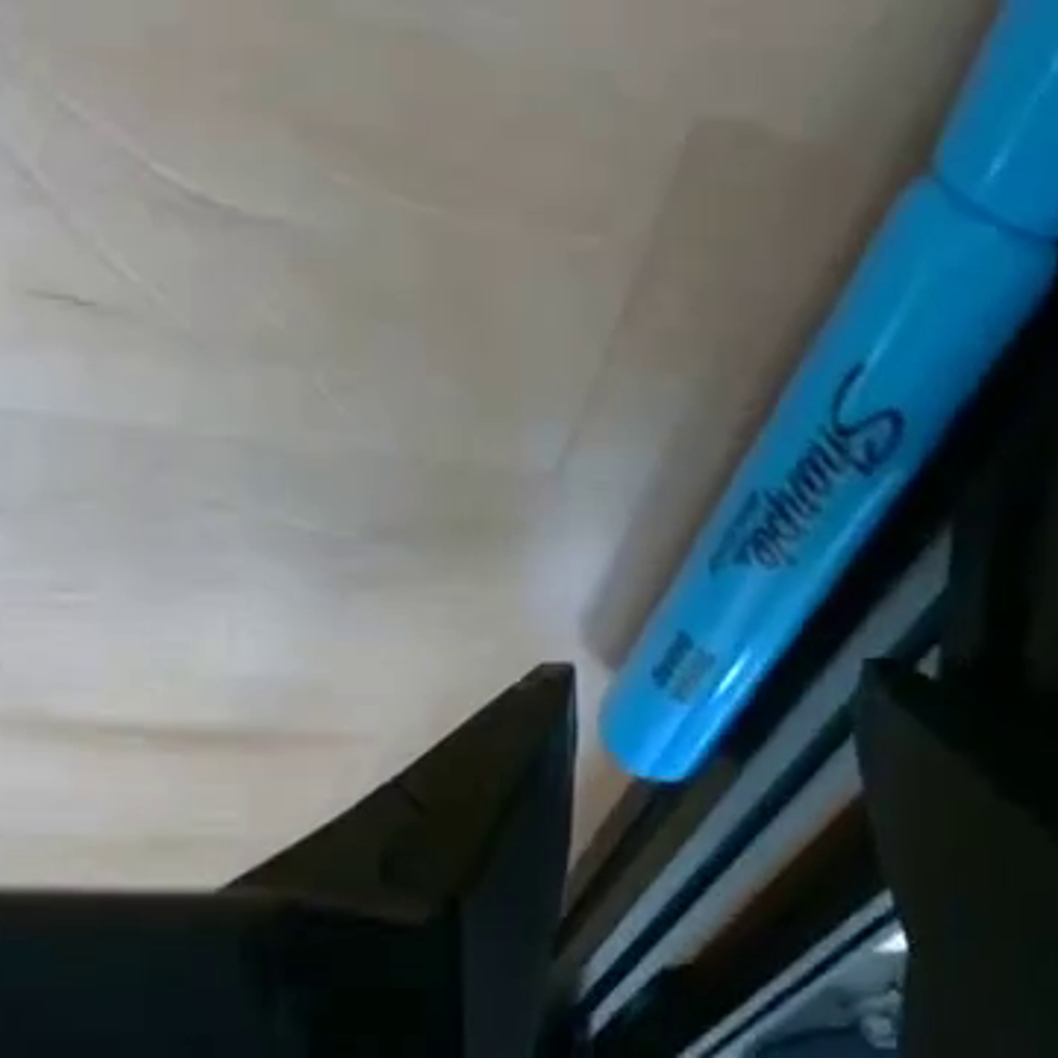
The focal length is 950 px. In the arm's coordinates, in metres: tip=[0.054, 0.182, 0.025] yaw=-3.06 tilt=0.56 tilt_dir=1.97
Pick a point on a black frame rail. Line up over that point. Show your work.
Black frame rail: at (1056, 559)
Where the gripper would land: (639, 445)
Offset right in the image: about 0.040 m
Offset up in the image: about 0.012 m (as if seen from straight overhead; perspective puts the point's pixel below the landing spot)
Image right, in the arm's axes = (cos(yaw), sin(yaw)) = (cos(-3.06), sin(-3.06)) = (-0.997, -0.082)
Image up, in the arm's axes = (-sin(yaw), cos(yaw)) = (0.082, -0.997)
Move = offset right * image right + offset up * image up = 0.040 * (-0.997, -0.082) + 0.012 * (0.082, -0.997) = (-0.039, -0.015) m
Goal = tip + move = (0.054, 0.182) + (-0.039, -0.015) = (0.015, 0.167) m
Distance to move = sqrt((-0.039)^2 + (-0.015)^2) = 0.042 m
Lined up before the move (within 0.02 m)? 0.042 >= 0.02, so no
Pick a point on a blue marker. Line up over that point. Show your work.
Blue marker: at (853, 468)
Where the gripper would land: (639, 445)
Offset right in the image: about 0.023 m
Offset up in the image: about 0.010 m (as if seen from straight overhead; perspective puts the point's pixel below the landing spot)
Image right, in the arm's axes = (cos(yaw), sin(yaw)) = (cos(-3.06), sin(-3.06)) = (-0.997, -0.082)
Image up, in the arm's axes = (-sin(yaw), cos(yaw)) = (0.082, -0.997)
Move = offset right * image right + offset up * image up = 0.023 * (-0.997, -0.082) + 0.010 * (0.082, -0.997) = (-0.022, -0.012) m
Goal = tip + move = (0.054, 0.182) + (-0.022, -0.012) = (0.032, 0.170) m
Distance to move = sqrt((-0.022)^2 + (-0.012)^2) = 0.025 m
Lined up before the move (within 0.02 m)? 0.025 >= 0.02, so no
